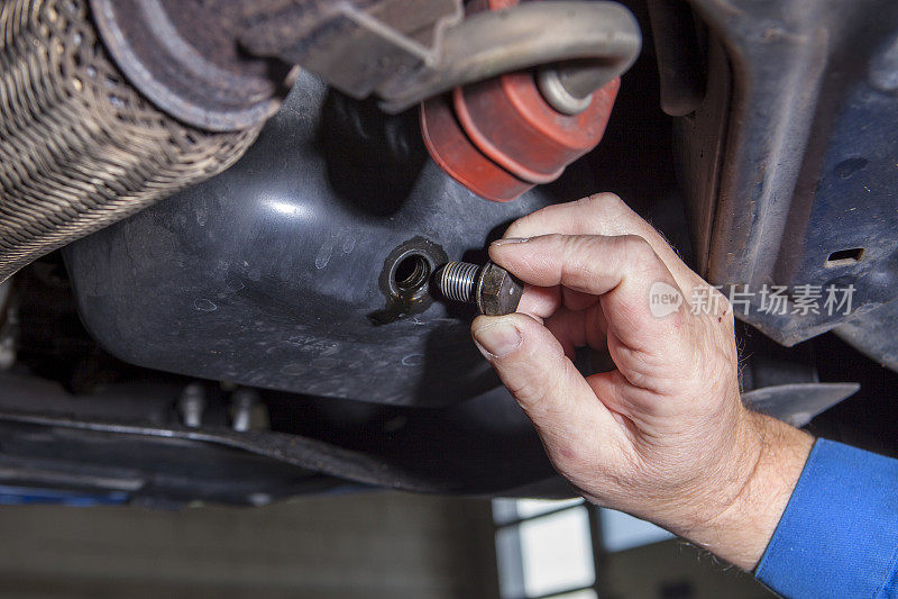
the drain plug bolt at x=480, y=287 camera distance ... 33 cm
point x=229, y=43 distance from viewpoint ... 24 cm
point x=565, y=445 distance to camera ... 36 cm
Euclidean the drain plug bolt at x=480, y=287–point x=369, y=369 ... 7 cm
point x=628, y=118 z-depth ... 38 cm
